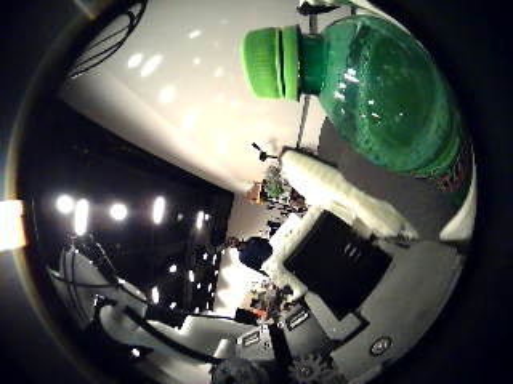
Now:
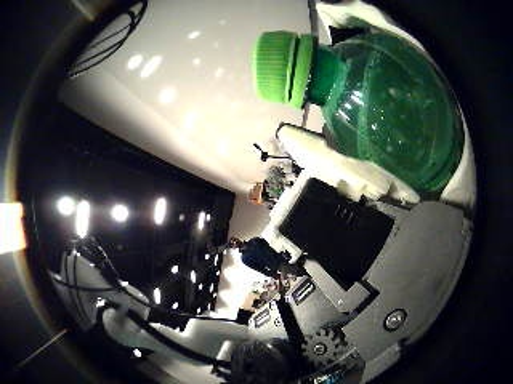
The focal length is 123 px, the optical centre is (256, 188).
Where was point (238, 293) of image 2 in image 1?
[236, 293]
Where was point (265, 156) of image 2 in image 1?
[264, 155]
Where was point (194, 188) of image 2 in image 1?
[193, 187]
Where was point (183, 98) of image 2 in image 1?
[183, 97]
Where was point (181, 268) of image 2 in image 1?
[180, 267]
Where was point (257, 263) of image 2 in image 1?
[255, 262]
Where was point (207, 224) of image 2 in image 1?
[206, 224]
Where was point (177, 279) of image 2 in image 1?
[175, 278]
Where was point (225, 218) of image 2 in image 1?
[223, 218]
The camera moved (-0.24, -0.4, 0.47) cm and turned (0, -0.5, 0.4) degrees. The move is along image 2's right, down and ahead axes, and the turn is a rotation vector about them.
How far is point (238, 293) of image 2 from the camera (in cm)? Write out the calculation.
In image 1: (236, 293)
Lens distortion: too large to triangulate
Estimated depth ≈ 566.0 cm
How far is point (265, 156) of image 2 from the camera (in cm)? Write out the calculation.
In image 1: (264, 155)
Lens distortion: small
Corrected for the turn = (264, 155) rotated by (0, 0.5, -0.4) degrees = (265, 155)
Disparity in y = 155 − 156 = -1 px, too small to triangulate
Estimated depth ≈ 127.6 cm
